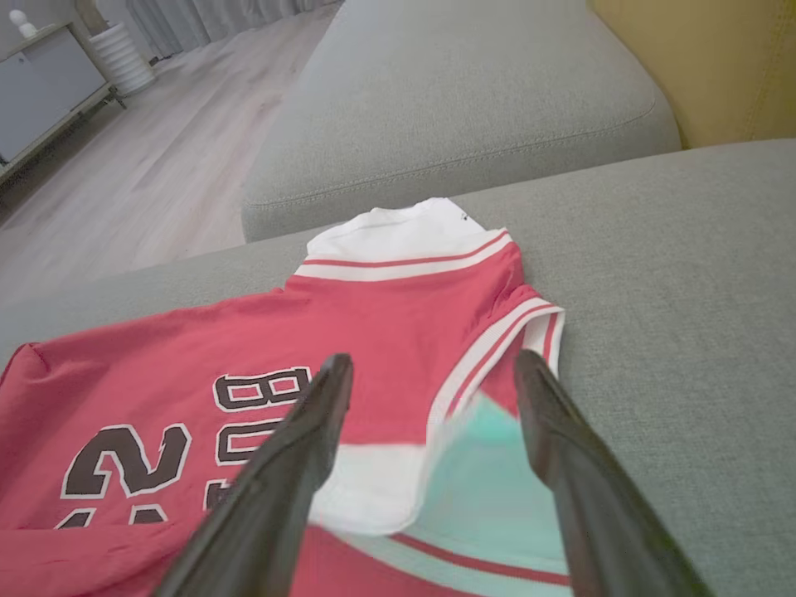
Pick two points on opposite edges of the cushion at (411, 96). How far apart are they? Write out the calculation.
Actual size ≈ 49.8 cm
Edge pixels: (273, 126), (626, 50)
Size in pixels = √((626 - 273)² + (126 - 50)²) = 361 px
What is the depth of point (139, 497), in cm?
21.7
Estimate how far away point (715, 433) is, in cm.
17.7
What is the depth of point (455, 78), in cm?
52.2
